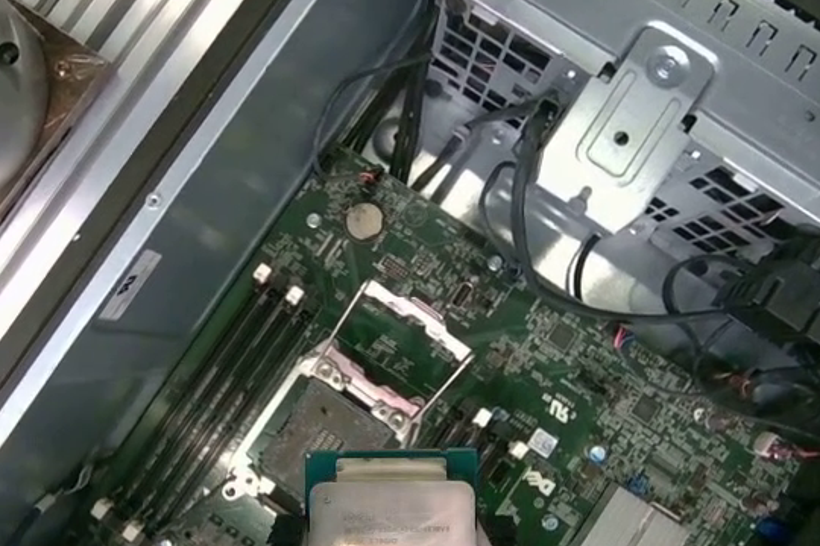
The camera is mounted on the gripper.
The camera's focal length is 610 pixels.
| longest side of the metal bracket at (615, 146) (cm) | 8.4 |
